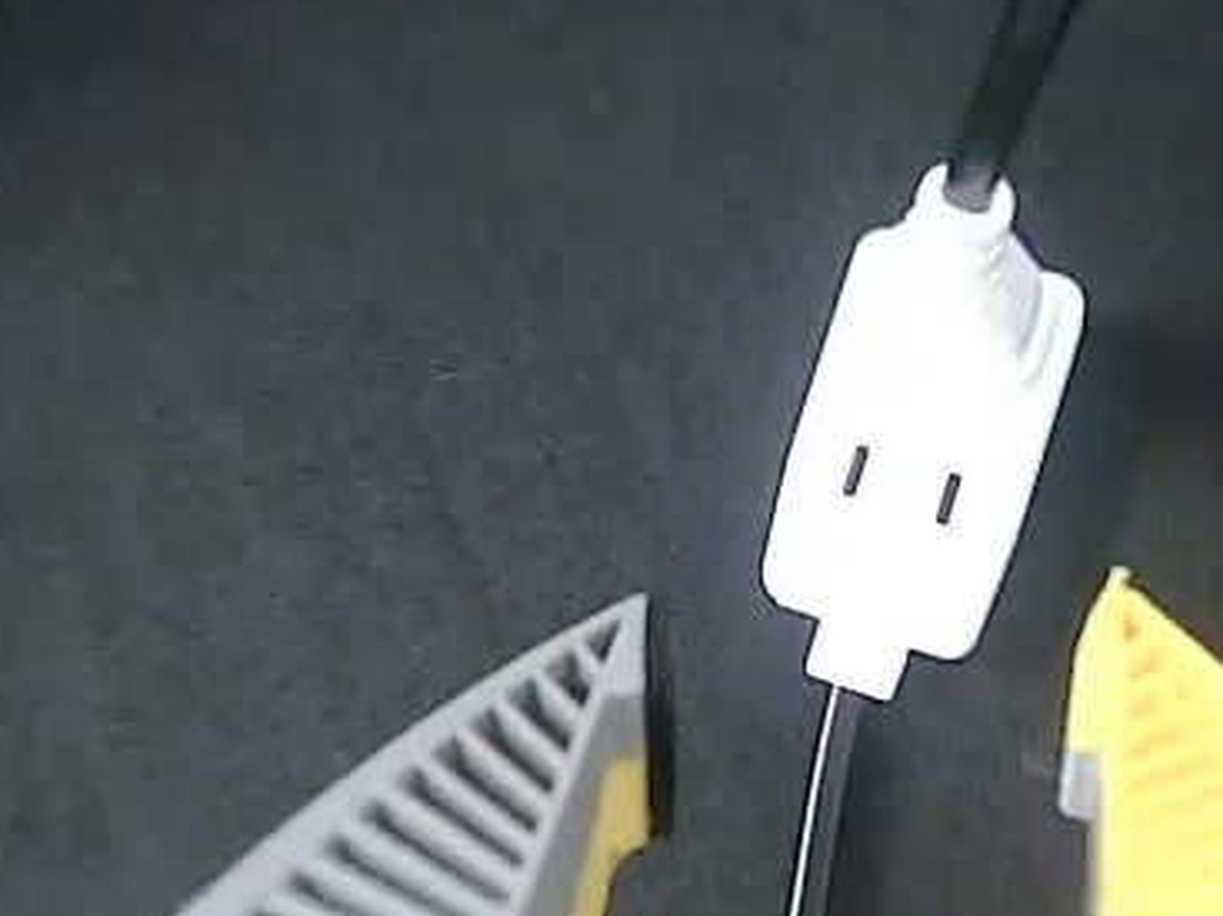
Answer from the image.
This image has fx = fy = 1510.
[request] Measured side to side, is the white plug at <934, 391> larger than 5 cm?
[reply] No
